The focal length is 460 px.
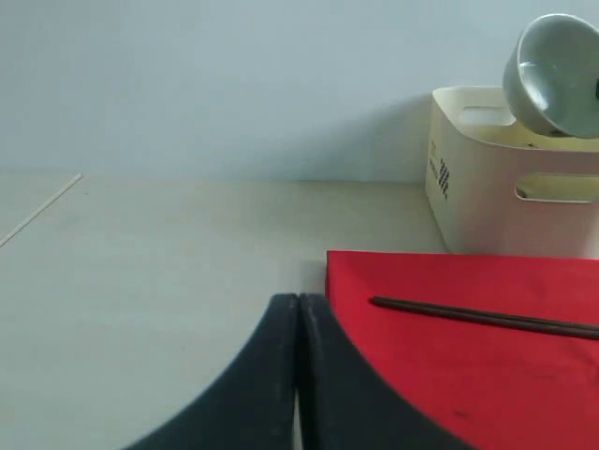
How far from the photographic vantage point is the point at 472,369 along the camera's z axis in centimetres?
35.7

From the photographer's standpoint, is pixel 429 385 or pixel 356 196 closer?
pixel 429 385

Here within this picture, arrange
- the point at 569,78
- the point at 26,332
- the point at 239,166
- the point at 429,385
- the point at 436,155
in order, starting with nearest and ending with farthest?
the point at 429,385
the point at 26,332
the point at 569,78
the point at 436,155
the point at 239,166

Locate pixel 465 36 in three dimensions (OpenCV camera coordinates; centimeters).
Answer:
(21.7, -21.7, 60.2)

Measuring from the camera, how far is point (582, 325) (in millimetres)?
396

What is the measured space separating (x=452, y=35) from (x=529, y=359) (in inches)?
16.28

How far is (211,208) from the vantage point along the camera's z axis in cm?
61.6

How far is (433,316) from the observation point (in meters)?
0.415

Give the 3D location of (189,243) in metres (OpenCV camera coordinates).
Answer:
(-0.127, 0.046, 0.540)

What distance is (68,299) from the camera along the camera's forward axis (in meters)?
0.450

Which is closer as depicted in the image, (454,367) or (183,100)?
(454,367)

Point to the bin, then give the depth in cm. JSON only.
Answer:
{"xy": [505, 178], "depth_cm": 44.6}

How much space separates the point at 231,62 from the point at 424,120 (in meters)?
0.281

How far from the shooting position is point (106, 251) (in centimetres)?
52.0

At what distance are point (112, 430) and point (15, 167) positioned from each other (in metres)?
0.537

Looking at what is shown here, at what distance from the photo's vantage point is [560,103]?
487mm

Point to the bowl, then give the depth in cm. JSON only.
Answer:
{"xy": [553, 74], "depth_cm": 49.0}

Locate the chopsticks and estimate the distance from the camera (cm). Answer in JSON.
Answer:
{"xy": [486, 317], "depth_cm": 40.8}

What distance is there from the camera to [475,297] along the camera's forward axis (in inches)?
17.14

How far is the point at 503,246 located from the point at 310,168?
11.85 inches
